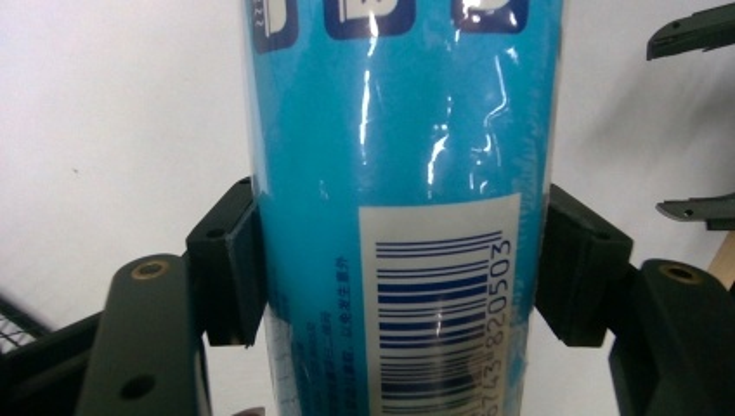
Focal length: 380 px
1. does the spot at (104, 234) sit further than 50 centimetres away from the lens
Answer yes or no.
no
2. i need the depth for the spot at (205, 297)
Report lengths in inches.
3.0 inches
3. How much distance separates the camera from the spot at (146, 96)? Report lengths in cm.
24.5 centimetres
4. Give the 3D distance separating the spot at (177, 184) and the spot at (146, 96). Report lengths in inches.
2.5 inches
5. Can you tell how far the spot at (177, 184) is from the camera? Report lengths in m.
0.239 metres
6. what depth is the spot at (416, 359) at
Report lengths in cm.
7.1 centimetres
